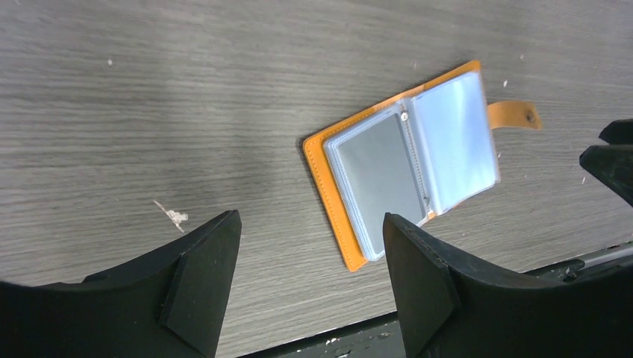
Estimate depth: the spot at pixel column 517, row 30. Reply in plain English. Roughly 27.1 cm from the viewpoint.
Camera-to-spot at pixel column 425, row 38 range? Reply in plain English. It's about 22.9 cm away.
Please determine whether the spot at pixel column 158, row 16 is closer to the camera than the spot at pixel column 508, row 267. yep
